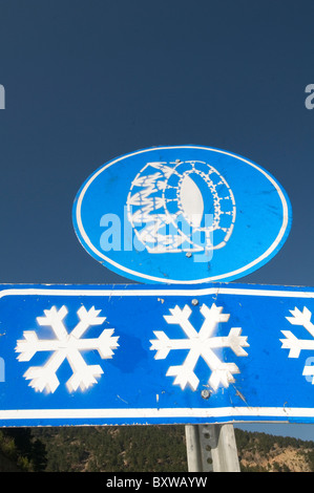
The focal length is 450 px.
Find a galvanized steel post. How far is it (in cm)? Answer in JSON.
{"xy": [211, 448], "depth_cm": 78.9}
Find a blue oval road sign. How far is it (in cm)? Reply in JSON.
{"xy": [182, 215], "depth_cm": 102.6}
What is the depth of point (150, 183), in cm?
105.3
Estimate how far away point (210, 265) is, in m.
0.965
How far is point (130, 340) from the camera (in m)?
0.858
